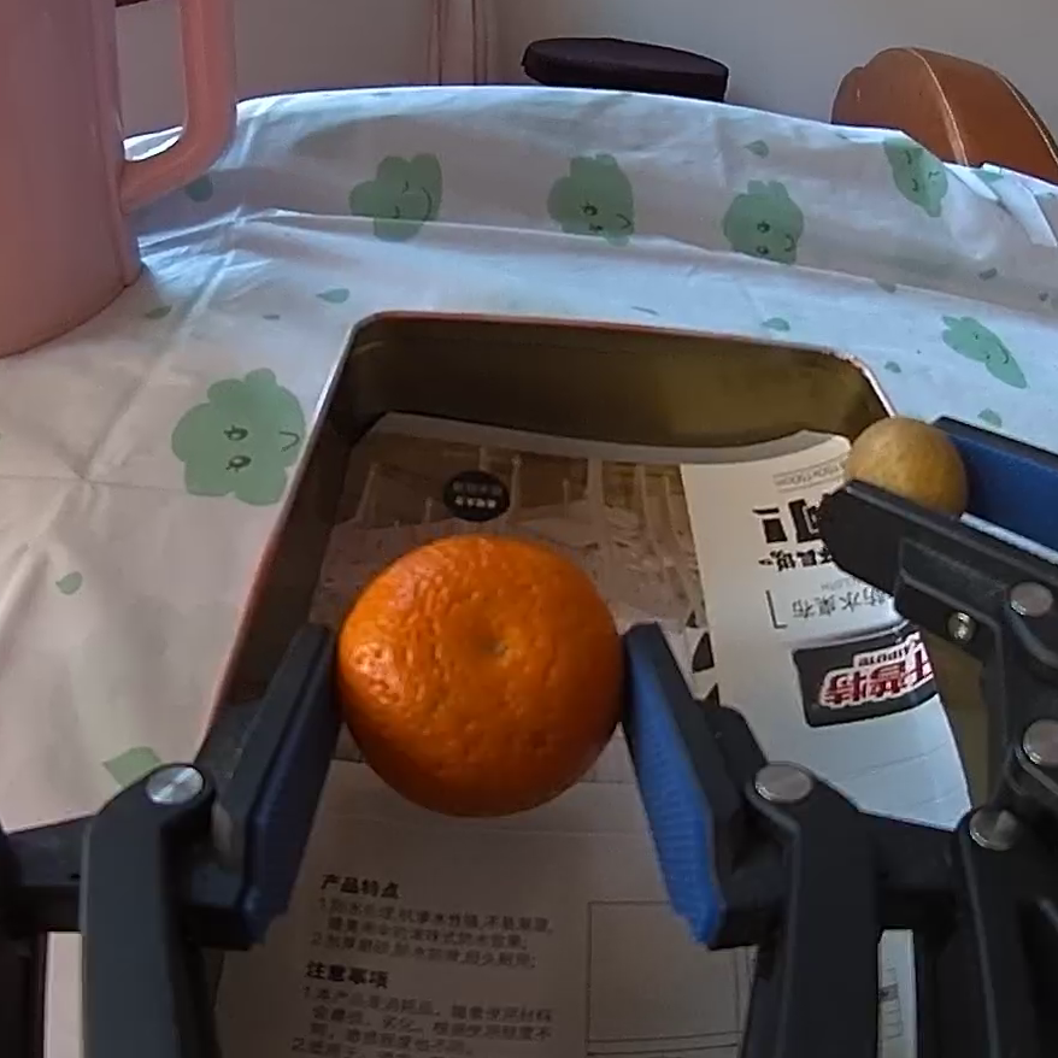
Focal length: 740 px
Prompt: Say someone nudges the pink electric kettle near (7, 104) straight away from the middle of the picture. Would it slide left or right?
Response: left

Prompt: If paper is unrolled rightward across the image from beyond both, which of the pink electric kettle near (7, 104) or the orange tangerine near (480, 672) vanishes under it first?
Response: the pink electric kettle

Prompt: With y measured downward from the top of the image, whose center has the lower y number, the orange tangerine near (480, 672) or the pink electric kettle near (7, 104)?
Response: the pink electric kettle

